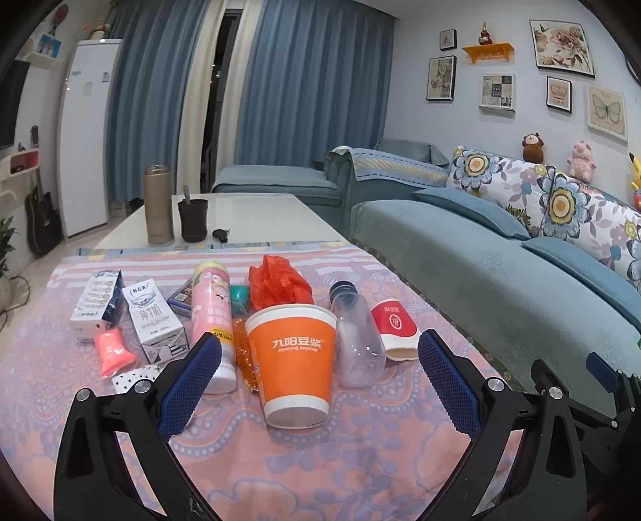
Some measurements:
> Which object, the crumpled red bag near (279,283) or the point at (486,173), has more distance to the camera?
The point at (486,173)
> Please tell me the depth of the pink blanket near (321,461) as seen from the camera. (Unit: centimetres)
Around 15.7 centimetres
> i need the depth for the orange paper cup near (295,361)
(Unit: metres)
Around 0.199 metres
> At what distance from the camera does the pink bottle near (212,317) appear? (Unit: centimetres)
Around 24.0 centimetres
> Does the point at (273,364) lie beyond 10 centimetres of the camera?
Yes
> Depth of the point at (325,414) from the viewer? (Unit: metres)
Around 0.173 metres
